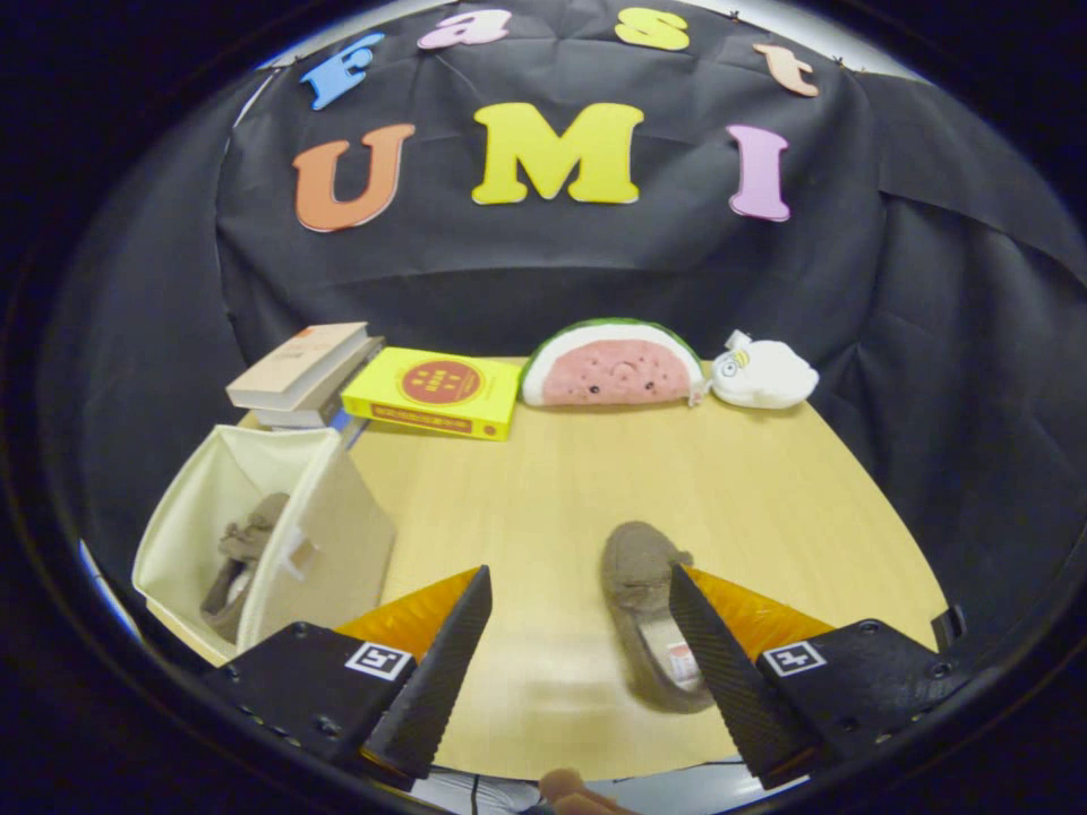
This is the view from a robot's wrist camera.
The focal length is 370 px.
[request] Would it be a mistake to say the brown shoe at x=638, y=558 is farther from the camera than the watermelon plush?
[reply] yes
[request] Turn the image a quarter turn counterclockwise. Which of the watermelon plush or the brown shoe would then be further left?
[reply] the watermelon plush
[request] If a robot cleared objects in order of distance from the camera, farthest first, would the brown shoe be cleared before the watermelon plush?
[reply] no
